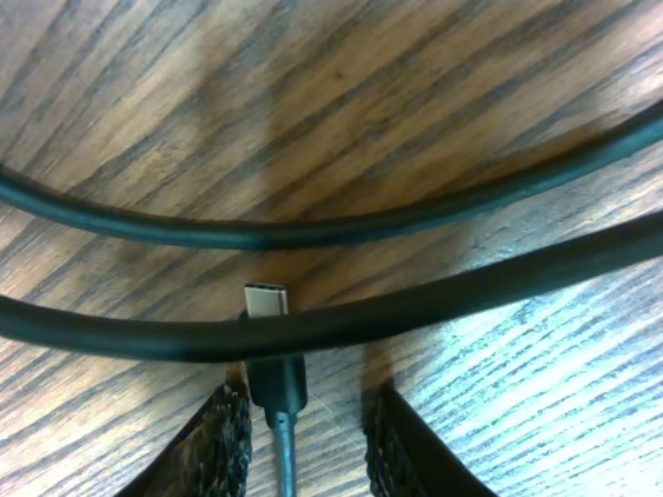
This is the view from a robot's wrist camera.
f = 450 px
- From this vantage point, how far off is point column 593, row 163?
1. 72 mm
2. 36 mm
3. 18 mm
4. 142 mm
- 1. 72 mm
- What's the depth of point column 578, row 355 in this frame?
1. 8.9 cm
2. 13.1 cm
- 1. 8.9 cm
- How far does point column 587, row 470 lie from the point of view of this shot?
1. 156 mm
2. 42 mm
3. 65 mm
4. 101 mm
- 4. 101 mm
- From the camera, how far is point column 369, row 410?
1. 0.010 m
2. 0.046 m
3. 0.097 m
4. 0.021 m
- 3. 0.097 m
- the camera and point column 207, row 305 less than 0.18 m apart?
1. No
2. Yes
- 2. Yes
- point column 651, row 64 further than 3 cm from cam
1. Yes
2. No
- 1. Yes
